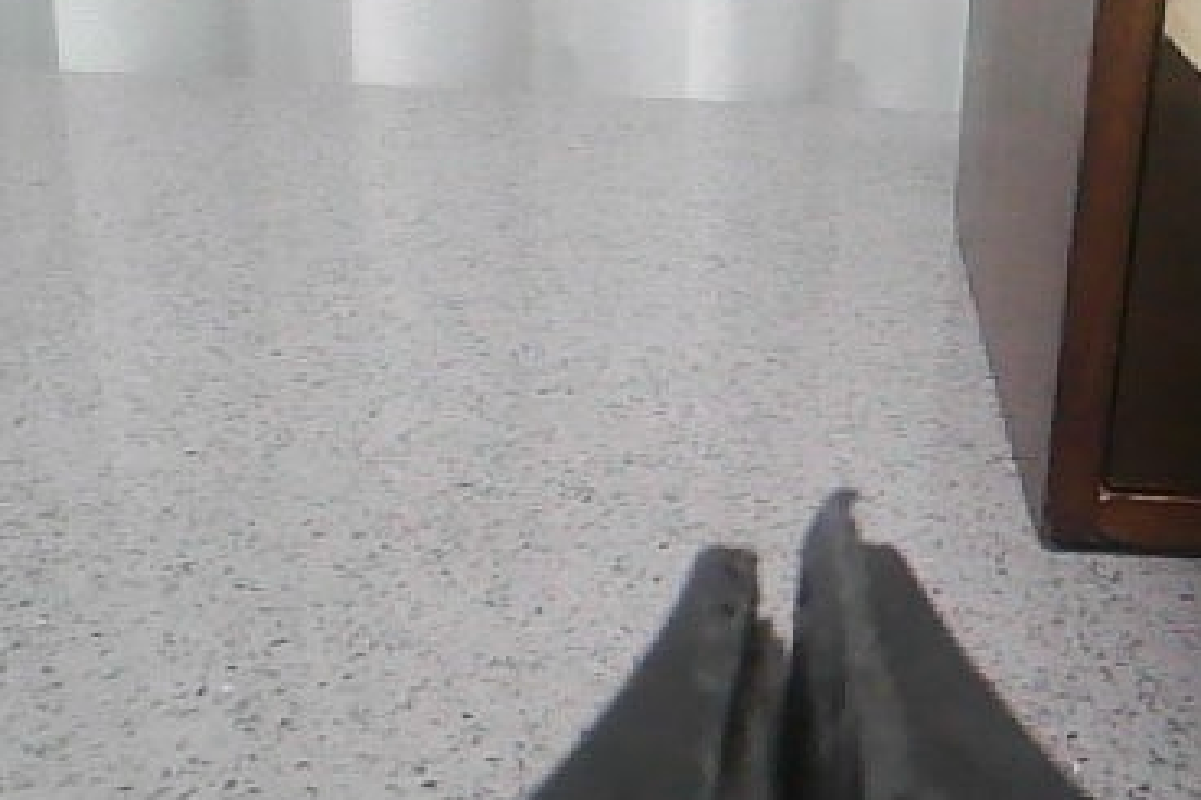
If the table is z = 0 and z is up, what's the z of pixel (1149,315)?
2.2 in
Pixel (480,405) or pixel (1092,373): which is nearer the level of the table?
pixel (480,405)
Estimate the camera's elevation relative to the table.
6.6 in
